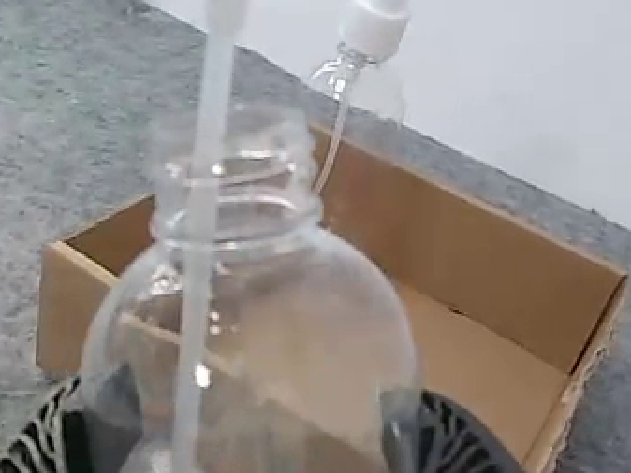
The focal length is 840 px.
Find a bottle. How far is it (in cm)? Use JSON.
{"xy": [306, 376], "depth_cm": 11.0}
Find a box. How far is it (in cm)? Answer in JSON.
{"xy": [510, 307], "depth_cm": 36.4}
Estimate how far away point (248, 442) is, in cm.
11.0
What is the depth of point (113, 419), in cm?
11.4
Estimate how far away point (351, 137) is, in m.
0.331
